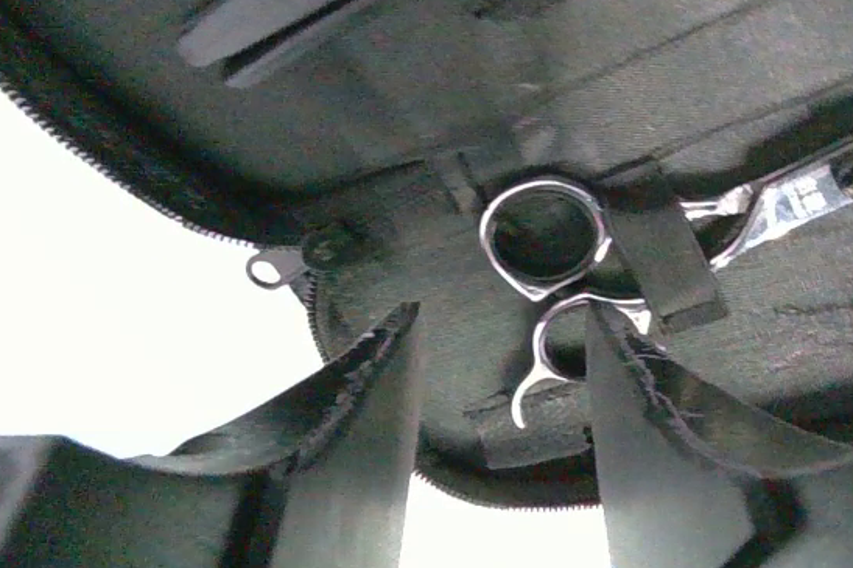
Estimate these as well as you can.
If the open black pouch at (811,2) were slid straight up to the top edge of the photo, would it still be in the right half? yes
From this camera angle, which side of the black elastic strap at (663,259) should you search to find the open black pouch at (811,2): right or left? right
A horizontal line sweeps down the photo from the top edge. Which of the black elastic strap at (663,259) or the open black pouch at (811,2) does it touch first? the open black pouch
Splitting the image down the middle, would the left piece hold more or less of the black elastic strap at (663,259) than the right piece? less
